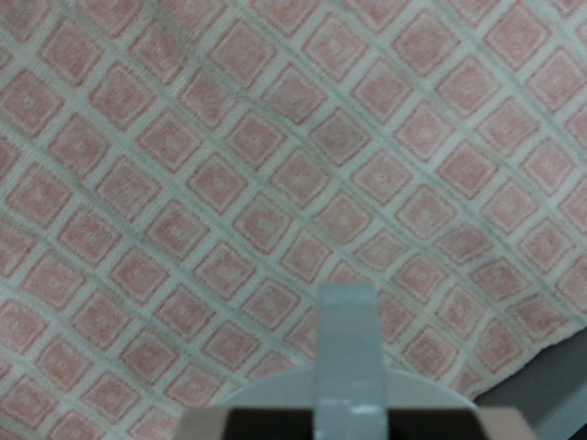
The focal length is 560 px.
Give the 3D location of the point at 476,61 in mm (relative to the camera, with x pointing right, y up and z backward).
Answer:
(60, 55, -196)

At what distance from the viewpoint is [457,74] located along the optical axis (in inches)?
7.80

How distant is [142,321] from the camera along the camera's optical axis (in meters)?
0.212

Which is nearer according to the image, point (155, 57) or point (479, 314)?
point (155, 57)

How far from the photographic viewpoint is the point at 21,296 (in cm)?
20.6

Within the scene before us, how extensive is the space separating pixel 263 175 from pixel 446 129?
0.069m

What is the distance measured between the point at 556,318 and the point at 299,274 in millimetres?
103

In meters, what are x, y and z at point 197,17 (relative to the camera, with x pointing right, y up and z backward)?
(-0.035, 0.066, -0.186)

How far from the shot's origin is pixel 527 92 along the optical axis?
7.91 inches

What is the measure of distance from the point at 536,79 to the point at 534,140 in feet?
0.073

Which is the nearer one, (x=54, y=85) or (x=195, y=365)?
(x=54, y=85)

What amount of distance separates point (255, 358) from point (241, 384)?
13mm

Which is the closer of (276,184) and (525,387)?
(276,184)

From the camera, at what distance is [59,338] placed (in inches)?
8.32

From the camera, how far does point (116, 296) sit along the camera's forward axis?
8.25 inches

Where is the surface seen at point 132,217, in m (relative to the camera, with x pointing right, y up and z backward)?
(-0.061, 0.001, -0.201)

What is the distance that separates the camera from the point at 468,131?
20.6cm

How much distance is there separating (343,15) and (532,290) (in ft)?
0.418

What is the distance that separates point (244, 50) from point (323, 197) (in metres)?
0.059

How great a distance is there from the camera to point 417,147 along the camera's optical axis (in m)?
0.206

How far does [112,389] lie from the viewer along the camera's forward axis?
0.713ft
